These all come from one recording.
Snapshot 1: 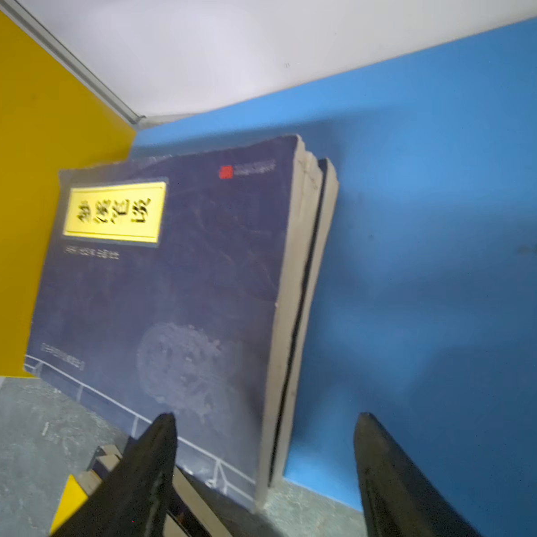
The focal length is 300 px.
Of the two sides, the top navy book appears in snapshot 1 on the left.
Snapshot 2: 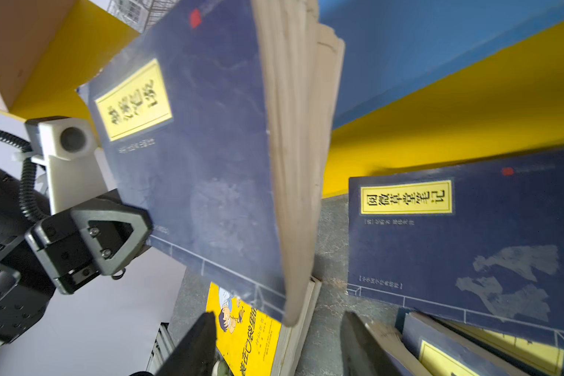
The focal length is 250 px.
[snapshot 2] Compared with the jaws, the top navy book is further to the left in the image.
